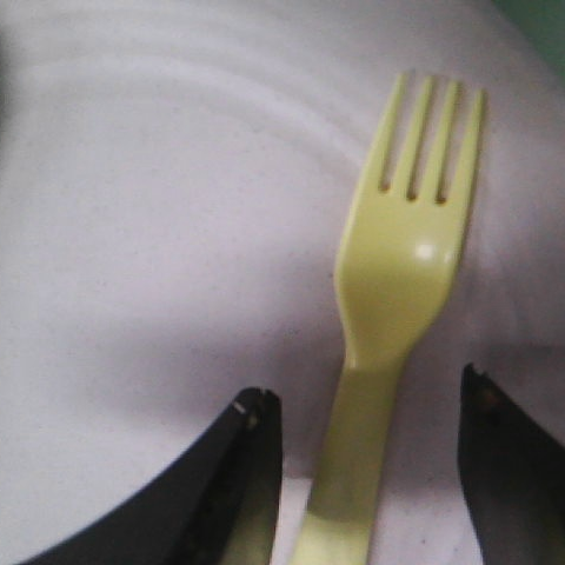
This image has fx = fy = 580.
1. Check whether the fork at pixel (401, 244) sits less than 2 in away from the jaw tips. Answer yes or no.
Yes.
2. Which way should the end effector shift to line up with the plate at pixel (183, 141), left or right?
Left.
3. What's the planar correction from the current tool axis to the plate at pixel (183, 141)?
4.3 cm left, 5.1 cm up.
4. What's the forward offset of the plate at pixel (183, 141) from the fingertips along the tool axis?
About 3.6 cm.
